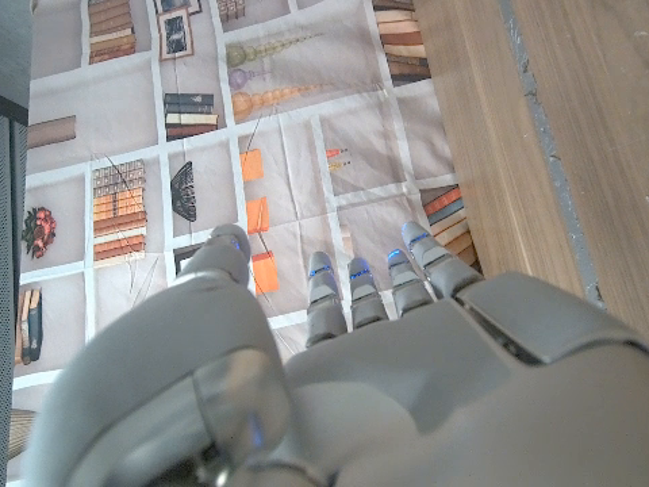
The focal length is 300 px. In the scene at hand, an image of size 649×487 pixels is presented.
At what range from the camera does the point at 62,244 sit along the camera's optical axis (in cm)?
62.8

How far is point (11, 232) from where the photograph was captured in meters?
1.325

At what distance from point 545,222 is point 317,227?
0.342m

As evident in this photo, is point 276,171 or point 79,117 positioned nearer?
point 276,171

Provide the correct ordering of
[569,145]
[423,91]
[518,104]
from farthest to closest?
[423,91], [518,104], [569,145]

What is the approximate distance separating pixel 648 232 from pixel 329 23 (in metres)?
0.637

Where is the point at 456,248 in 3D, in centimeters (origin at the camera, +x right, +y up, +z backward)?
(22.5, -0.8, -49.1)

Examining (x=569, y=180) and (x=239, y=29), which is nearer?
(x=569, y=180)

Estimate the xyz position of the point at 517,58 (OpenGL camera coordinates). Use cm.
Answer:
(18.5, 16.3, -27.3)

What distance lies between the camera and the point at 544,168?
26.1 centimetres

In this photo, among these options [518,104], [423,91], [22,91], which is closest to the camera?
[518,104]

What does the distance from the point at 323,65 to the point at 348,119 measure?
0.399 ft

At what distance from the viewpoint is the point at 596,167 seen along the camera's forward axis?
20.0 cm

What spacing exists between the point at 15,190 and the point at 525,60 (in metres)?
1.778

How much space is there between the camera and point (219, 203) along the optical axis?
1.901 ft

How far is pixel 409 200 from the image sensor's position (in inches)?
20.31

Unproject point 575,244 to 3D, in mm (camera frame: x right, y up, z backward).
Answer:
(216, 0, -236)

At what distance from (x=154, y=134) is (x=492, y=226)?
2.091ft

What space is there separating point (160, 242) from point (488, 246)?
0.560 m

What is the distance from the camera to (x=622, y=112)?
173mm

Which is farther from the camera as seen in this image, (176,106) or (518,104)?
(176,106)

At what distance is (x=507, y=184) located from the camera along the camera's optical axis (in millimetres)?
337

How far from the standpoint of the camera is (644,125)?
160 millimetres
